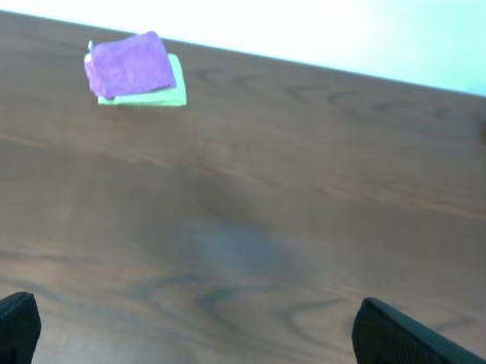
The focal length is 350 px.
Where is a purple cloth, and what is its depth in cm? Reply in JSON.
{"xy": [129, 69], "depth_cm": 64.3}
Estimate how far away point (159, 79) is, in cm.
64.3
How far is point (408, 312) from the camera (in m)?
0.501
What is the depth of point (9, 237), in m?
0.502
